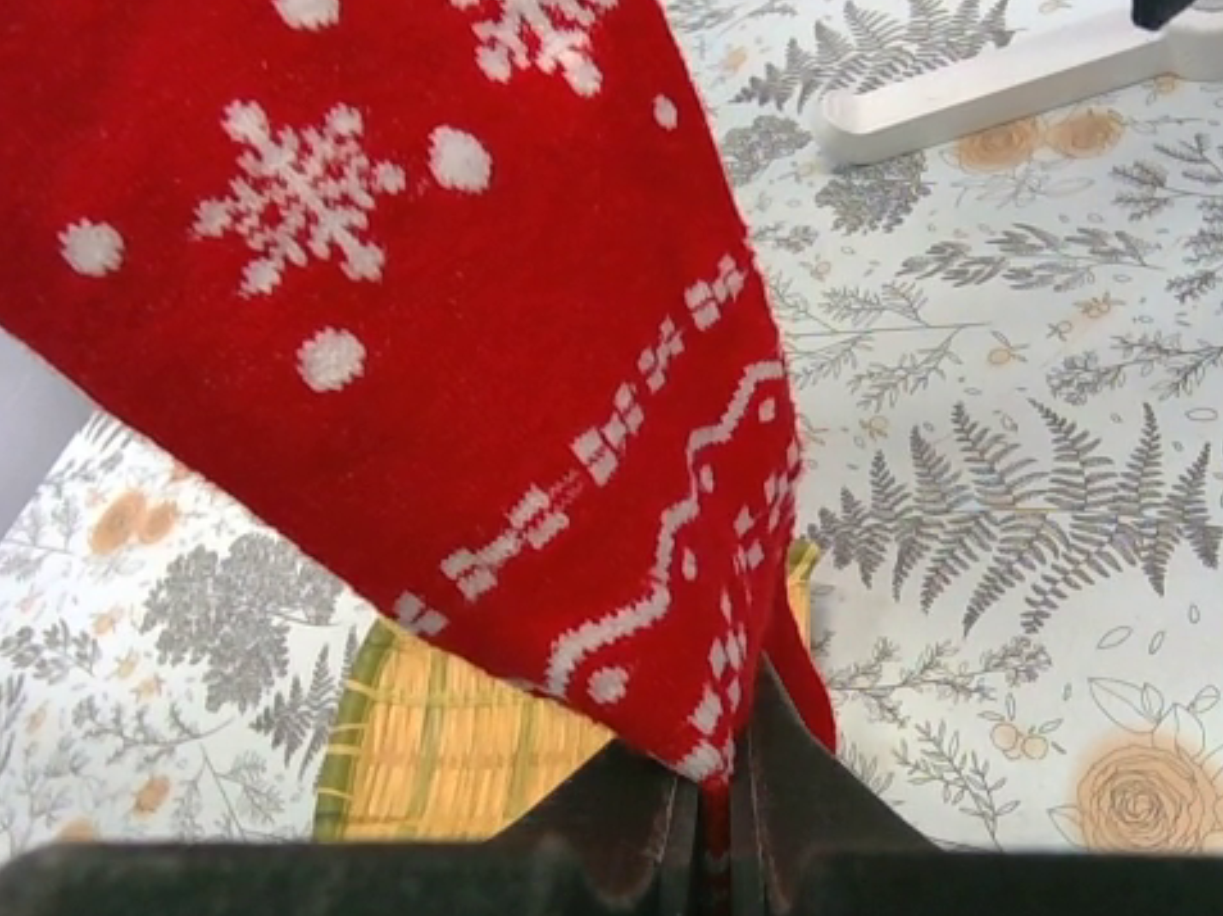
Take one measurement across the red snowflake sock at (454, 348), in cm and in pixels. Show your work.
True span: about 7.0 cm
Edges: (34, 348), (778, 348)
Apparent span = 778 - 34 = 744 px
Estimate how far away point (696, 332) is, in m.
0.105
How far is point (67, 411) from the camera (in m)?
0.728
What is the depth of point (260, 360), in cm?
7.6
